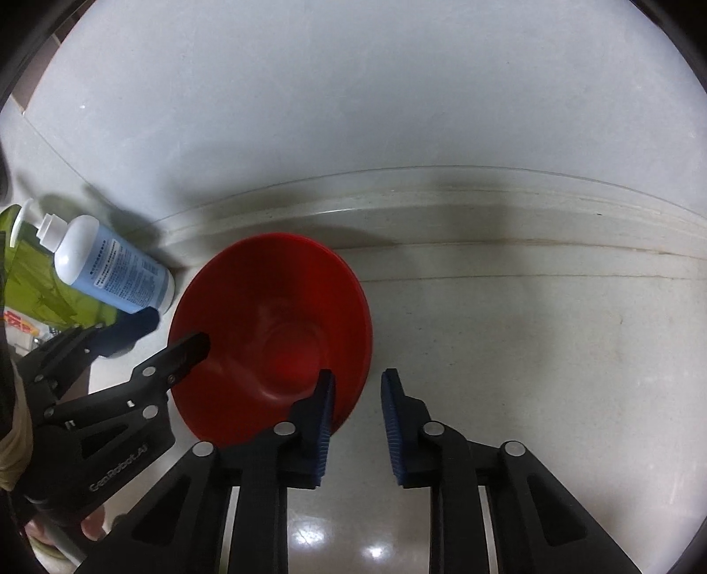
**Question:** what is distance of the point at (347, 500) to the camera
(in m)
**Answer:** 0.143 m

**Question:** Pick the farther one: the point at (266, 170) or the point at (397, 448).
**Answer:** the point at (266, 170)

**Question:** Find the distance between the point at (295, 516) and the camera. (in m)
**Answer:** 0.142 m

